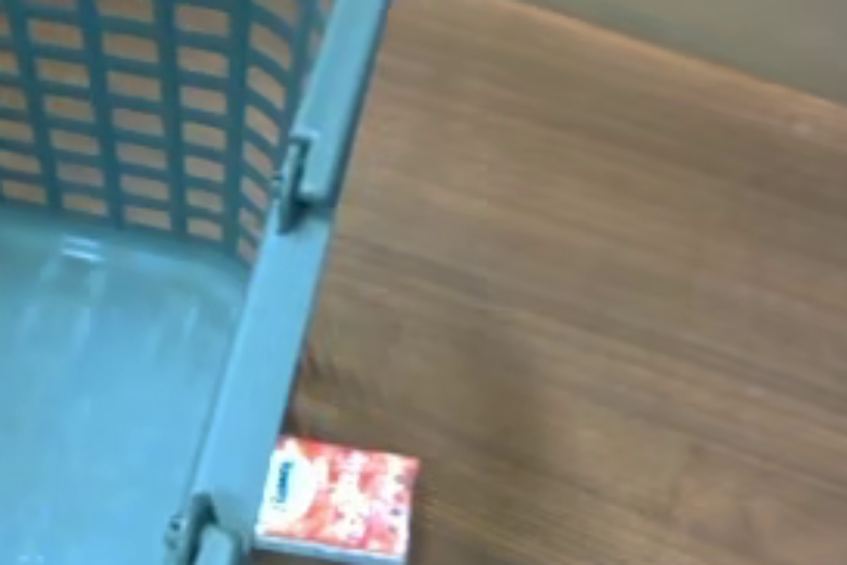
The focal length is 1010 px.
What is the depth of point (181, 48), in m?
0.447
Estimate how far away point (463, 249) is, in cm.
59.2
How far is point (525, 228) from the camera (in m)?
0.601
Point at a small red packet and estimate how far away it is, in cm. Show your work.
Location: (339, 488)
Endpoints: (328, 557), (347, 447)
Apparent size = sqrt((347 - 328)**2 + (557 - 447)**2) = 112 px
Actual size ~ 5.2 cm
Depth = focal length * actual size / apparent size = 1010 * 5.2 / 112 = 46.9 cm
